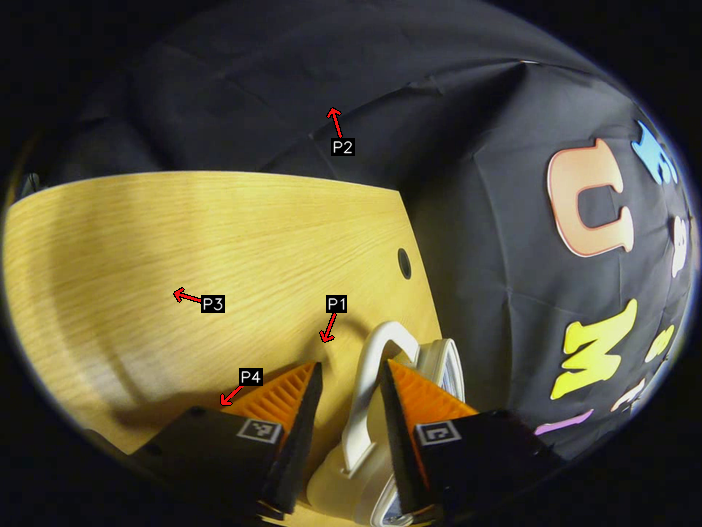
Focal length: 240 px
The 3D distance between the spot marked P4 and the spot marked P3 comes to six centimetres.
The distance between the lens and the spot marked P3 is eight centimetres.
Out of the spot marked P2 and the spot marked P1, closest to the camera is the spot marked P1.
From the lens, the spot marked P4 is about eight centimetres away.
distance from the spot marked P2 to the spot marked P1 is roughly forty-two centimetres
